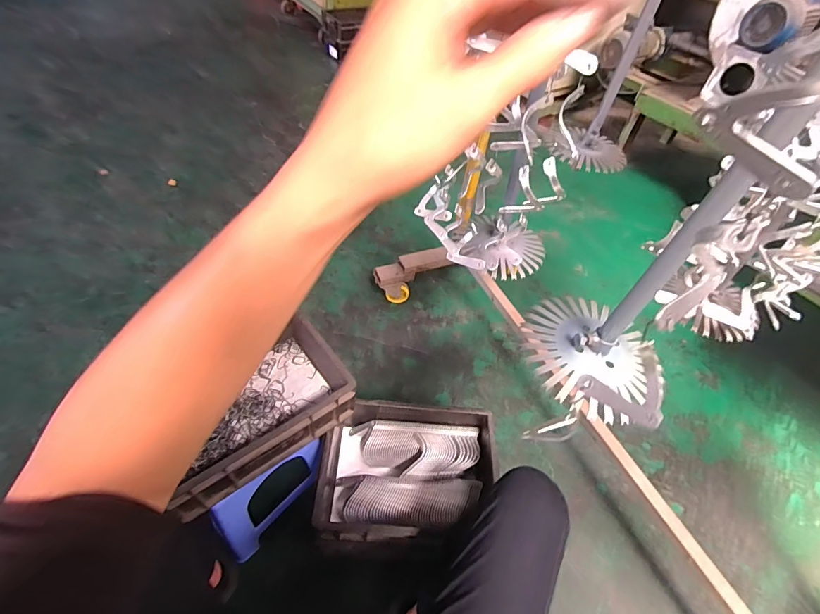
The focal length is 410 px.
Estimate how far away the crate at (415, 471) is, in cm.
83.9
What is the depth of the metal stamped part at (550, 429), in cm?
48.2
